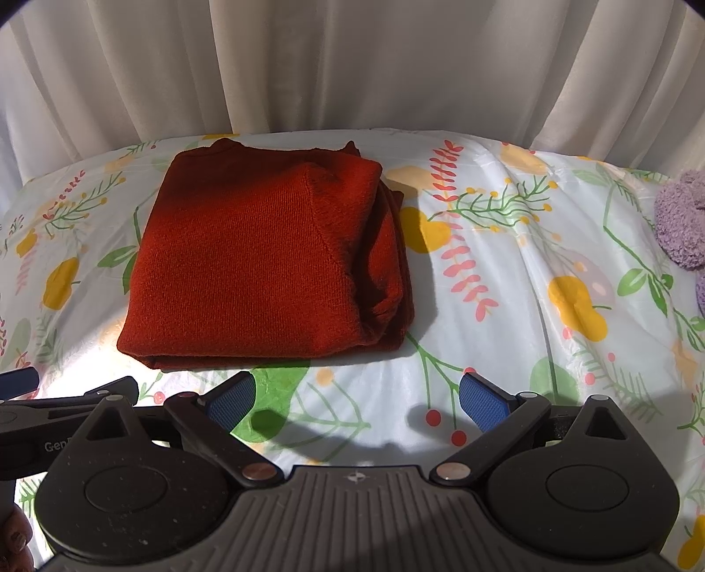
Need the closer of the surface at (183, 88) and the surface at (519, 367) to the camera. surface at (519, 367)
Estimate the camera's range to the surface at (243, 61). In inches, please. Round it. 13
Quick check: how far is the surface at (519, 367) from the surface at (183, 88)? In inches, please. Round it. 22
Which of the surface at (628, 228) and the surface at (524, 363) is at the greater distance from the camera? surface at (628, 228)
What is the distance between the camera and the surface at (457, 149)? In inches, please. Round it. 16
